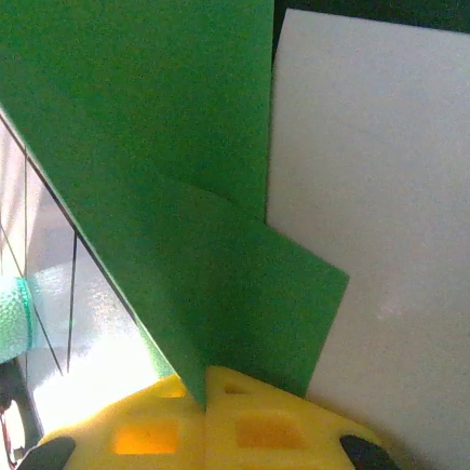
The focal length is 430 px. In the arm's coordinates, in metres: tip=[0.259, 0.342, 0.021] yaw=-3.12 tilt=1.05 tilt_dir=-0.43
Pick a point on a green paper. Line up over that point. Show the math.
Green paper: at (131, 77)
Spot straight below the gripper: (239, 380)
Gap right in the picture ≈ 0.008 m (as if seen from straight overhead; perspective puts the point's pixel left of the landing spot)
Gap up in the picture ≈ 0.063 m
Picture right, in the arm's axes = (cos(yaw), sin(yaw)) = (cos(-3.12), sin(-3.12)) = (-1.000, -0.022)
Picture up, in the arm's axes = (-sin(yaw), cos(yaw)) = (0.022, -1.000)
Move = gap right × picture right + gap up × picture up = 0.008 × (-1.000, -0.022) + 0.063 × (0.022, -1.000) = (-0.007, -0.063) m
New position = tip + move = (0.259, 0.342) + (-0.007, -0.063) = (0.252, 0.279) m
Length of the move = √((-0.007)² + (-0.063)²) = 0.063 m
Lined up before the move (within 0.02 m)? 0.063 ≥ 0.02, so no
